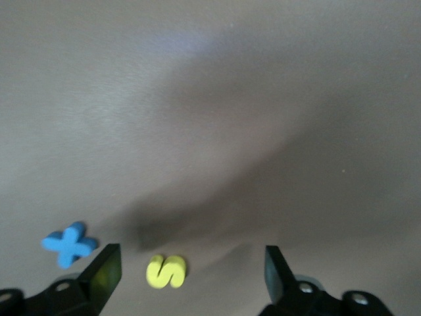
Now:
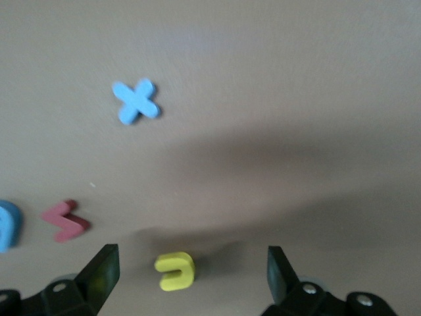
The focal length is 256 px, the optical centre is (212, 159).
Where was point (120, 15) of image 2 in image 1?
[20, 173]
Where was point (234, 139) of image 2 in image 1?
[172, 245]
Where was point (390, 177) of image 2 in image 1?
[328, 231]
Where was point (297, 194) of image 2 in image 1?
[247, 272]
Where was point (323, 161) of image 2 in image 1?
[261, 238]
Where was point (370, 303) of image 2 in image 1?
on the gripper
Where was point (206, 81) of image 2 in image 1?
[125, 205]
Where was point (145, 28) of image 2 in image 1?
[48, 177]
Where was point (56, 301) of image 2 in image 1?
on the gripper
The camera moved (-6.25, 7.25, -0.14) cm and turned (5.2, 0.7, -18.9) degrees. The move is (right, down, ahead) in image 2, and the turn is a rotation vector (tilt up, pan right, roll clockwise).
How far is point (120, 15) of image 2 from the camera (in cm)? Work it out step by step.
In image 1: (20, 173)
Lens distortion: small
Corrected for the turn = (20, 173) rotated by (-5.2, -0.7, 18.9) degrees = (18, 132)
Shift in y = 132 - 15 = 117 px
Pixels from centre = 132 - 159 = -27 px
Depth = (focal length * move down - pixels from centre * move ahead) / shift = (256 * 7.25 - (-27) * (-0.14)) / 117 = (1856 - 3.78) / 117 = 1852.22 / 117 = 15.8 cm
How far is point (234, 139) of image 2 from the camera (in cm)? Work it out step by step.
In image 1: (172, 245)
Lens distortion: small
Corrected for the turn = (172, 245) rotated by (-5.2, -0.7, 18.9) degrees = (137, 253)
Shift in y = 253 - 139 = 114 px
Pixels from centre = 253 - 159 = 94 px
Depth = (focal length * move down - pixels from centre * move ahead) / shift = (256 * 7.25 - 94 * (-0.14)) / 114 = (1856 - (-13.16)) / 114 = 1869.16 / 114 = 16.4 cm
